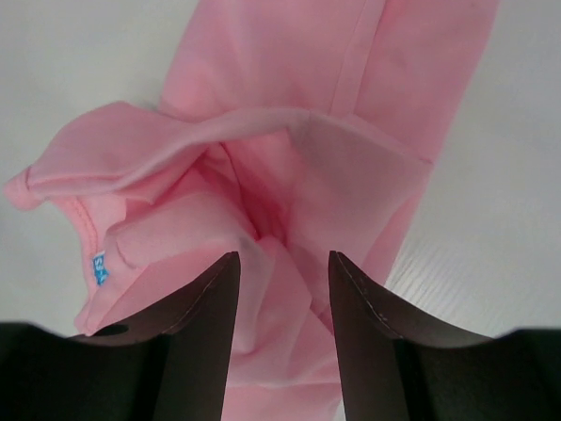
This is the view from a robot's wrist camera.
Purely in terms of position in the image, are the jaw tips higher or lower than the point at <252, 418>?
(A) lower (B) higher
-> B
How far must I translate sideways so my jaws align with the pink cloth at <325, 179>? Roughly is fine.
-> 2 cm to the right.
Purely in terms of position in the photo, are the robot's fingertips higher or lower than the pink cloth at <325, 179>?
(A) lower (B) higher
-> A
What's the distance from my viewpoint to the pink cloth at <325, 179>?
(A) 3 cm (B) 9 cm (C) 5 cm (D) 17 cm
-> D
